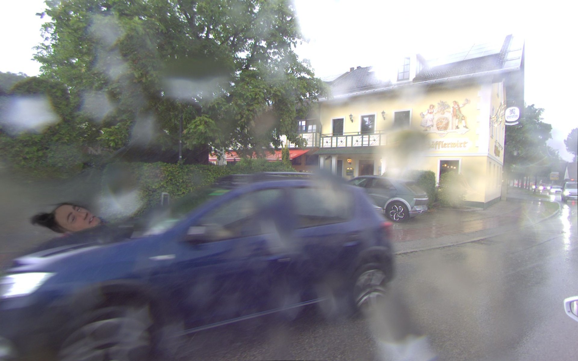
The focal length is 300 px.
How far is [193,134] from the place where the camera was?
792 centimetres

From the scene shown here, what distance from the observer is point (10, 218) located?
263 inches

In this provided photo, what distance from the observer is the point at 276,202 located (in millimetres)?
2919

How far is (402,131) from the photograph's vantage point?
1726 cm

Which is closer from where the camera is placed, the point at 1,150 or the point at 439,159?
the point at 1,150

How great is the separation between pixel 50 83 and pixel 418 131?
17.3 metres

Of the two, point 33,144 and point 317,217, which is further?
point 33,144

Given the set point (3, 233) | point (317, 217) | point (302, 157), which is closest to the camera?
point (317, 217)

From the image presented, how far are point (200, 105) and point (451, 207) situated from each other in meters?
13.0

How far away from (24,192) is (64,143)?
1372 mm

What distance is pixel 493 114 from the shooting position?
18.9m

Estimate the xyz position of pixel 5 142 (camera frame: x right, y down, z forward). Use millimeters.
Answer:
(-6163, -838, 6394)

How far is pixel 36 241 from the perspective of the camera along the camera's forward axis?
6.89 m

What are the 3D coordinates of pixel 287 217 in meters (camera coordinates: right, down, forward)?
(-0.05, 0.37, 3.32)

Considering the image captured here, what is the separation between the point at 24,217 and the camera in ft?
22.4

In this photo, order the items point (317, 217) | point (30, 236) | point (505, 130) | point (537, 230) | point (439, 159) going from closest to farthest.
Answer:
1. point (317, 217)
2. point (30, 236)
3. point (537, 230)
4. point (439, 159)
5. point (505, 130)

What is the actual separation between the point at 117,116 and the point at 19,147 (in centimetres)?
205

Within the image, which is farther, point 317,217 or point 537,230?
point 537,230

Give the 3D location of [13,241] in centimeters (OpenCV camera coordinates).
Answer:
(-625, 128, 666)

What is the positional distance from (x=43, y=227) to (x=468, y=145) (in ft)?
60.1

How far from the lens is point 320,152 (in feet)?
67.8

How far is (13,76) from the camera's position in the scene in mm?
6311

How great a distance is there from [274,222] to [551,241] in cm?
809
